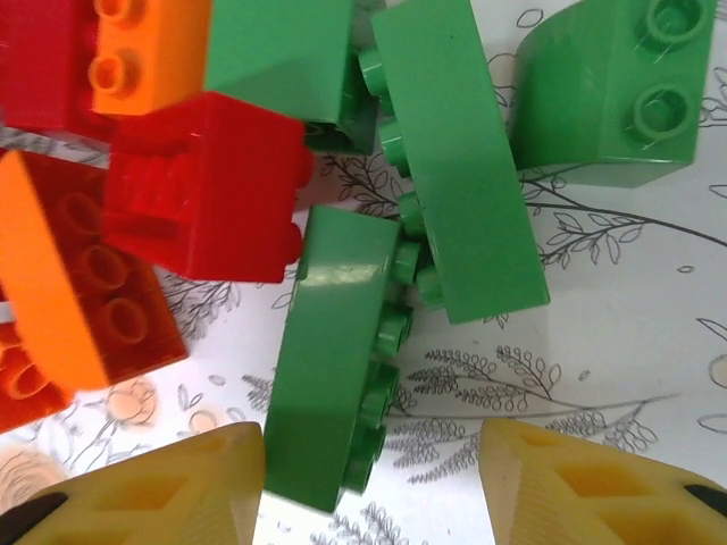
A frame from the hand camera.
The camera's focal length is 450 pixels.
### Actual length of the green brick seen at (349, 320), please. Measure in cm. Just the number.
6.2

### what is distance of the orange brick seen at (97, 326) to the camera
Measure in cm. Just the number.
10.9

